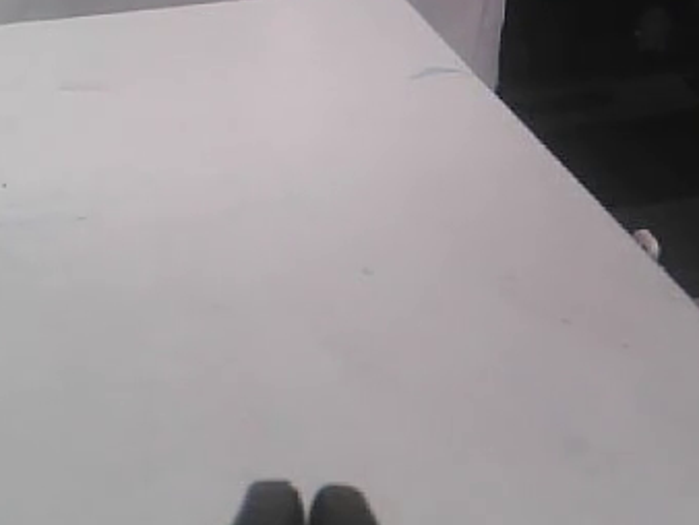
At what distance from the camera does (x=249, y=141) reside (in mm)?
559

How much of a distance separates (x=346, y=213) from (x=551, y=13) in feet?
6.117

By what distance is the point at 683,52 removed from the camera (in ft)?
7.365

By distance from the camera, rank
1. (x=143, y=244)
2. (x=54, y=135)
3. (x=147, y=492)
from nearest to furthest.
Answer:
(x=147, y=492) < (x=143, y=244) < (x=54, y=135)

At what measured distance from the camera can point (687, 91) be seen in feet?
6.806

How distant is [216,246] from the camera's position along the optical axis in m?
0.471

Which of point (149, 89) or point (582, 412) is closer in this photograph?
point (582, 412)

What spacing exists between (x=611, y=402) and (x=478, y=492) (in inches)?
2.74

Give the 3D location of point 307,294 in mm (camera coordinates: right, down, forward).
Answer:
(-18, 14, 439)

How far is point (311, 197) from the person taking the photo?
1.672ft

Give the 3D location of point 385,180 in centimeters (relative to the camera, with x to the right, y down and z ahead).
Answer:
(1.8, -4.2, 52.3)

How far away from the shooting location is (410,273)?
45.2cm

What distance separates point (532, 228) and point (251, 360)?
0.516 ft

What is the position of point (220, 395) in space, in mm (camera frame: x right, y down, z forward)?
(-49, 51, 385)

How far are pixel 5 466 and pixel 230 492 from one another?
82mm

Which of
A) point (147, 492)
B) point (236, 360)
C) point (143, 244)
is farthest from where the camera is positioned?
point (143, 244)

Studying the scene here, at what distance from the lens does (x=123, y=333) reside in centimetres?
41.7

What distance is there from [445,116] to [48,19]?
35.5cm

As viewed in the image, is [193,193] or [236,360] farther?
[193,193]

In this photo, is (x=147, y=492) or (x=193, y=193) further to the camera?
(x=193, y=193)

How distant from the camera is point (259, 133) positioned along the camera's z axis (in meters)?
0.569

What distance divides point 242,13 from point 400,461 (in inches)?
17.89

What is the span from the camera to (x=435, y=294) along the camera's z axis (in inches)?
17.24
